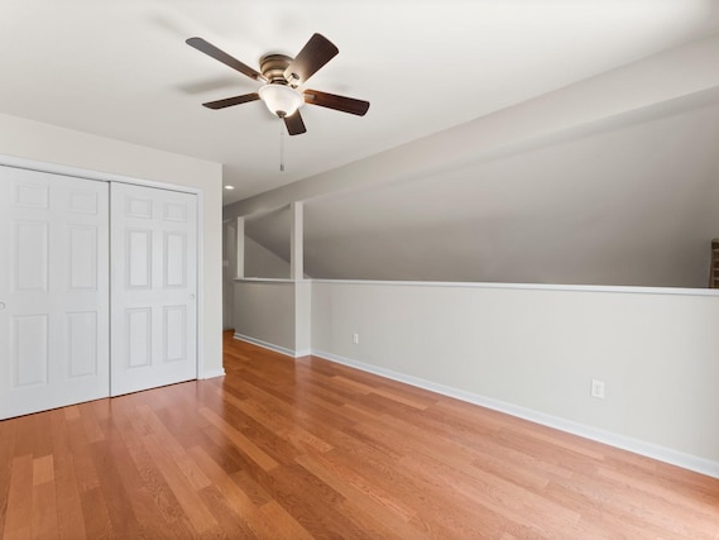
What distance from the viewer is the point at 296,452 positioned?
2.23 metres

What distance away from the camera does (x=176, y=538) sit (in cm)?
153

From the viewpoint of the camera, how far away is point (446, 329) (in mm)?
3300

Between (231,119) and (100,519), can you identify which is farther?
(231,119)

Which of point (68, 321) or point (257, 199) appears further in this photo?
point (257, 199)

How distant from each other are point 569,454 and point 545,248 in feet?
7.29

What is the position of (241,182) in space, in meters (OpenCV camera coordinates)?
(-1.56, -1.16, 4.66)

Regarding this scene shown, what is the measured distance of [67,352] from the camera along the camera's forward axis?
9.81ft

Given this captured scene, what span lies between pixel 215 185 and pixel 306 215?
1564 mm

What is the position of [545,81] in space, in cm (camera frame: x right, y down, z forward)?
(119, -121, 226)

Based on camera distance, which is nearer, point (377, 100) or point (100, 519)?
point (100, 519)

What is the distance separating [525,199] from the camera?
3307 millimetres

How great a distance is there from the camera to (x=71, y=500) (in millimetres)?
1776

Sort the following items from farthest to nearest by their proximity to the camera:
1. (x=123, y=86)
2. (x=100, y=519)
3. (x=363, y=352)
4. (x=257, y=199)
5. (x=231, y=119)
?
(x=257, y=199) → (x=363, y=352) → (x=231, y=119) → (x=123, y=86) → (x=100, y=519)

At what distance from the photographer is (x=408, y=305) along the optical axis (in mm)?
3622

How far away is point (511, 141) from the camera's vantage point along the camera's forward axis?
2.61 metres

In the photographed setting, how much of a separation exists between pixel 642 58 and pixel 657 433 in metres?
2.26

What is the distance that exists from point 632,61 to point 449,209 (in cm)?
197

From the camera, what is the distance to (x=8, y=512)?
5.54ft

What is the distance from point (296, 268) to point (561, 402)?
3.29 m

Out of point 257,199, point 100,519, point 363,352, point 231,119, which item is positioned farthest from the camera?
point 257,199

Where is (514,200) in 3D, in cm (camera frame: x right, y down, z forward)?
(149, -67, 337)

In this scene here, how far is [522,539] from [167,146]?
3.92 m
